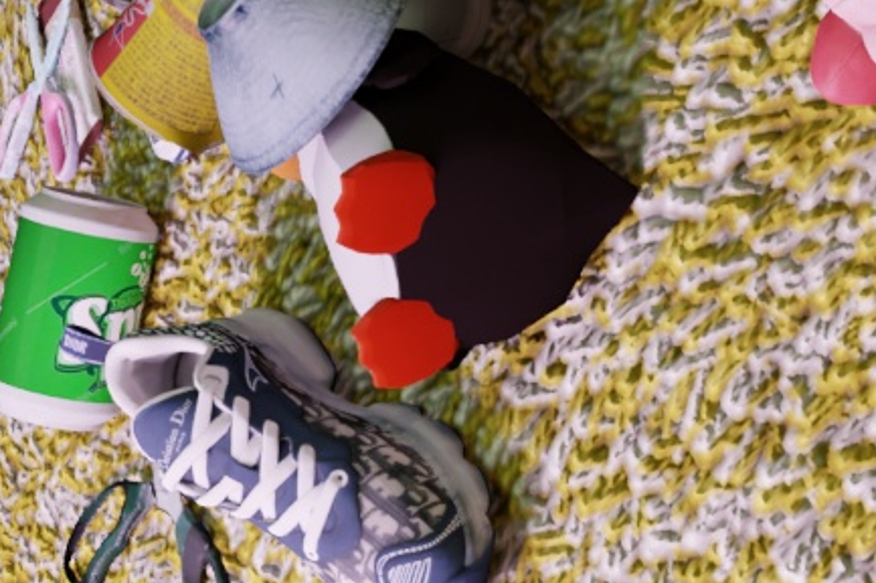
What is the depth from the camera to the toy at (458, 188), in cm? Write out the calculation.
Edge pixels: (562, 127), (361, 364)
Actual size parallel to the image plane ≈ 14.9 cm
Size in the image = √((562 − 361)² + (364 − 127)²) = 311 px
Focal length ≈ 1860 px
Depth = focal length × actual size / size in the image = 1860 × 14.9 / 311 = 89.1 cm
